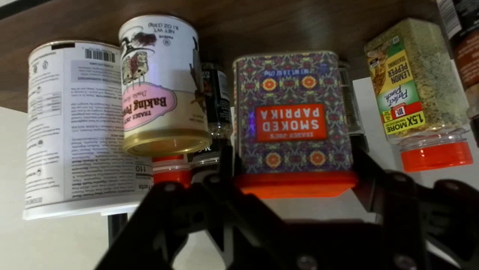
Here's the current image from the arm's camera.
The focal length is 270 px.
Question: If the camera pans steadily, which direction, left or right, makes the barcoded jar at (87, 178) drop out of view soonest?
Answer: right

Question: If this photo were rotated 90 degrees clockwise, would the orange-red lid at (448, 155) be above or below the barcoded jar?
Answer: below

